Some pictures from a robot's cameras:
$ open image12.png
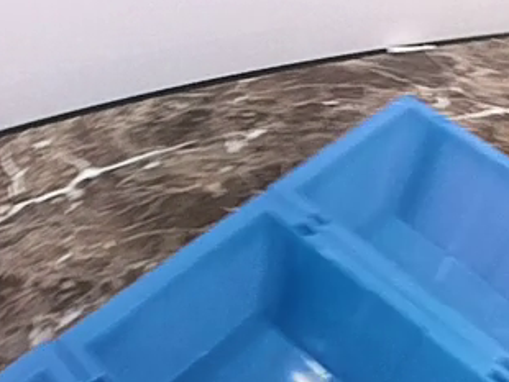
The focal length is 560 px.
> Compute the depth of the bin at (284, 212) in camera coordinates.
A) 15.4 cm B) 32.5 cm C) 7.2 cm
B) 32.5 cm
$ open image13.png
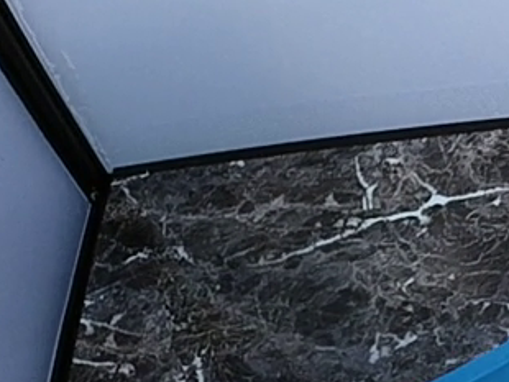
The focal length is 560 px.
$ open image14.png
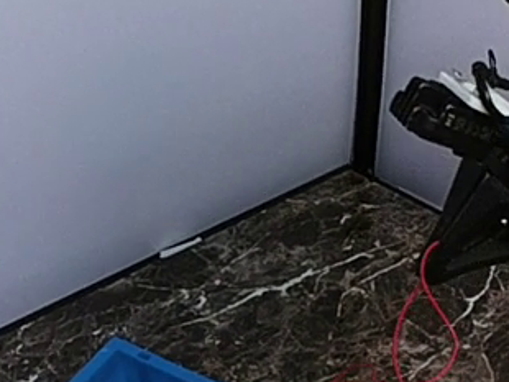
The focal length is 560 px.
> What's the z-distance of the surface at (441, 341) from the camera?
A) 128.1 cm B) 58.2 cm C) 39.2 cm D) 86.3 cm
B) 58.2 cm
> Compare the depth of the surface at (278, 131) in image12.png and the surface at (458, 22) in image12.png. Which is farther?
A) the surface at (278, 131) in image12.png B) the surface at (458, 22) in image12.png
B) the surface at (458, 22) in image12.png
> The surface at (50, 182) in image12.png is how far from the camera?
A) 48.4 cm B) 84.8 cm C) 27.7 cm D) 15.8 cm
A) 48.4 cm
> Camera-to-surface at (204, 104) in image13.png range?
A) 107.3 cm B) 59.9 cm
B) 59.9 cm
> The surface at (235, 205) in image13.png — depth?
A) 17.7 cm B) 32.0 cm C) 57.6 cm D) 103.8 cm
C) 57.6 cm
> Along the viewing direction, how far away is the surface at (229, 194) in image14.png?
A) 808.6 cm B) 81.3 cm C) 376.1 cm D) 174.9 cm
B) 81.3 cm
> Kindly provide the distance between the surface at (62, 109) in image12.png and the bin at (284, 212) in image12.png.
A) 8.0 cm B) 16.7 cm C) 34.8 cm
C) 34.8 cm
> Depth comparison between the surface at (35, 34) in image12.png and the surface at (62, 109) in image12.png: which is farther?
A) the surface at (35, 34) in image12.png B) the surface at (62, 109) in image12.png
B) the surface at (62, 109) in image12.png
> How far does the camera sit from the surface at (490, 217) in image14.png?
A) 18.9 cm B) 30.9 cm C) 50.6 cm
B) 30.9 cm
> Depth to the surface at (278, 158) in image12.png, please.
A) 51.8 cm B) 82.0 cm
A) 51.8 cm
